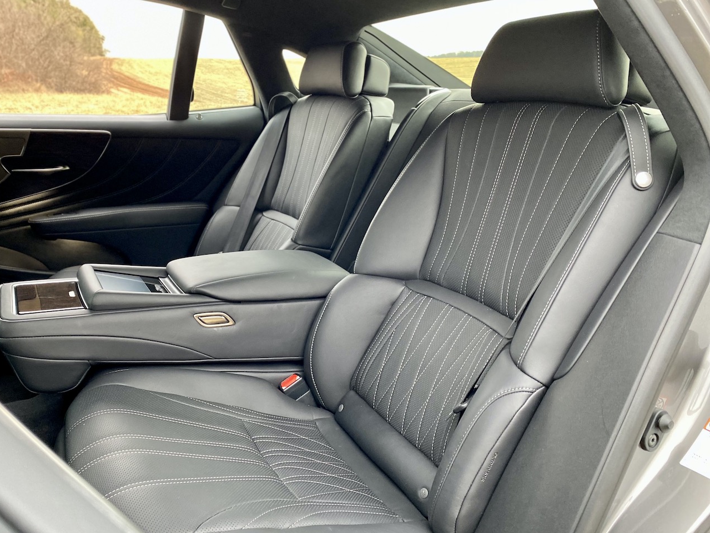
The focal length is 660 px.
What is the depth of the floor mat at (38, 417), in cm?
218.8
